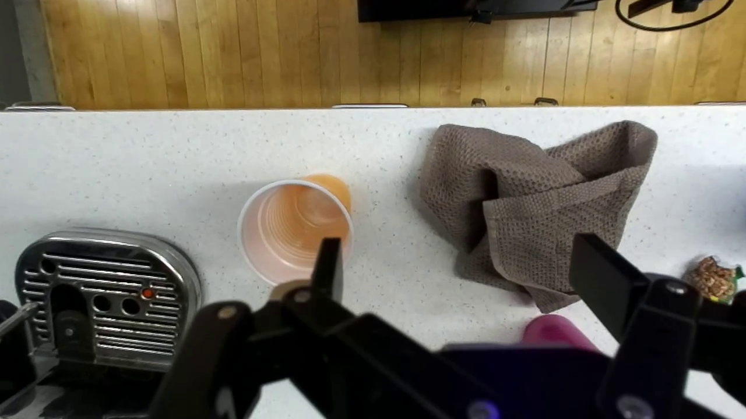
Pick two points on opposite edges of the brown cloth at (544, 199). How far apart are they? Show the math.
Actual size ≈ 18.9 cm
Endpoints: (427, 153), (622, 230)
Apparent size = √((622 - 427)² + (230 - 153)²) = 210 px
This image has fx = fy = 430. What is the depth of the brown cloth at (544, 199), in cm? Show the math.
Depth = focal length × actual size / apparent size = 430 × 18.9 / 210 = 38.7 cm
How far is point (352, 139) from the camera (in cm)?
43.0
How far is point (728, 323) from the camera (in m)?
0.111
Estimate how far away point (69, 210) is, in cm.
45.6
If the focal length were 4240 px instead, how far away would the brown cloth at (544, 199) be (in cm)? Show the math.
Depth = focal length × actual size / apparent size = 4240 × 18.9 / 210 = 381.6 cm
